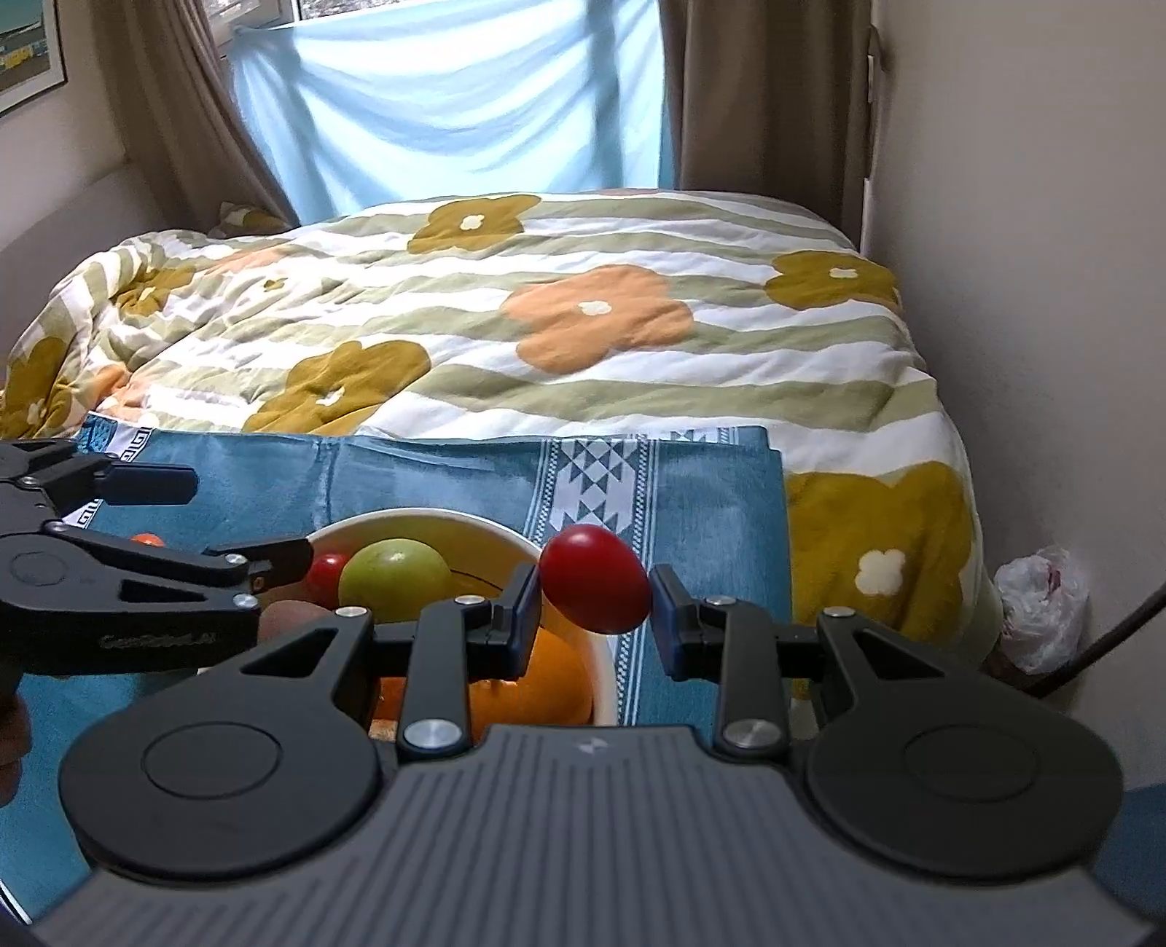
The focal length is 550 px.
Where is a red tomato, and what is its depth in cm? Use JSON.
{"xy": [595, 579], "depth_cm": 13.0}
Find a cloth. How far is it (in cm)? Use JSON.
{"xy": [700, 524], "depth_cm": 27.9}
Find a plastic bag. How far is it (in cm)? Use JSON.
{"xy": [1042, 605], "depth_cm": 46.0}
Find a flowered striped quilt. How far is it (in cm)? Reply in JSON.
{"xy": [510, 327], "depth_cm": 77.4}
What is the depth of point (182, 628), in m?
0.100
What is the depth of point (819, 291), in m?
0.770
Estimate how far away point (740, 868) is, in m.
0.037
